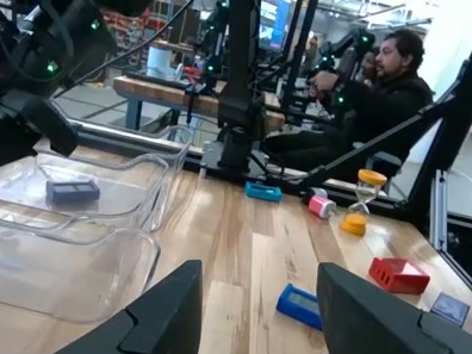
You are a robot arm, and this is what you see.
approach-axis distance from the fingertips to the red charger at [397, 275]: 31cm
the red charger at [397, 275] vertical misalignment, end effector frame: Down 17cm
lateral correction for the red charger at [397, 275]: Right
